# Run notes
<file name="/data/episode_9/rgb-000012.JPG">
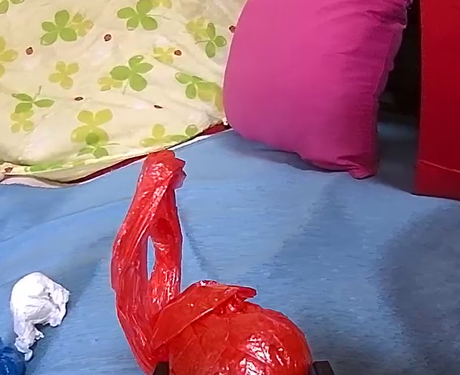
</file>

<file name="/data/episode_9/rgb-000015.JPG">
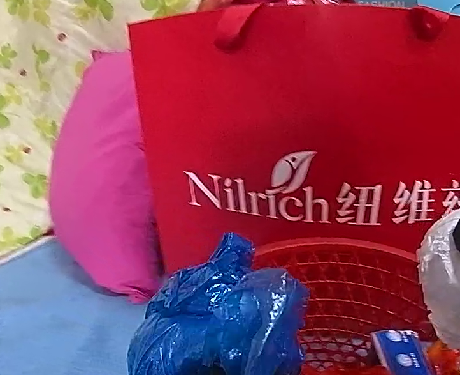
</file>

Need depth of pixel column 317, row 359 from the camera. That's 32.9 cm.
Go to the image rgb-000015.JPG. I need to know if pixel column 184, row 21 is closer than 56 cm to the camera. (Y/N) Y.
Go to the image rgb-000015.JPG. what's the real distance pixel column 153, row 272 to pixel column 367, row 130 About 35.3 cm apart.
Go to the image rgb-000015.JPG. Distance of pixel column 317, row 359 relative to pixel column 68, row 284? It comes to 41.1 cm.
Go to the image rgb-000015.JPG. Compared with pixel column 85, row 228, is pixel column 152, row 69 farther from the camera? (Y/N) N.
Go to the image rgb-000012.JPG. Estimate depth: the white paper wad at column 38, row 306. It's about 30.8 cm away.
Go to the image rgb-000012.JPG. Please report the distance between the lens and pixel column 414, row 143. It's roughly 52.7 cm from the lens.
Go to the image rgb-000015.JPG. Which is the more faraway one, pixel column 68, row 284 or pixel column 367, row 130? The farther one is pixel column 68, row 284.
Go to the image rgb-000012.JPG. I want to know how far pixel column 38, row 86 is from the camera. It's about 84.9 cm away.
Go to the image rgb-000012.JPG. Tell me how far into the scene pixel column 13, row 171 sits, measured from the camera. Approximately 67.7 cm.
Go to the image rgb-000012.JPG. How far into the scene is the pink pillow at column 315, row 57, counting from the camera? The depth is 45.6 cm.
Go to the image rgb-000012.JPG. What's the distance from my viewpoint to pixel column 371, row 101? 44.3 cm or so.
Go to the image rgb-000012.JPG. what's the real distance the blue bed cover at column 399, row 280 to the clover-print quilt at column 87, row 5 93.7 cm or so.
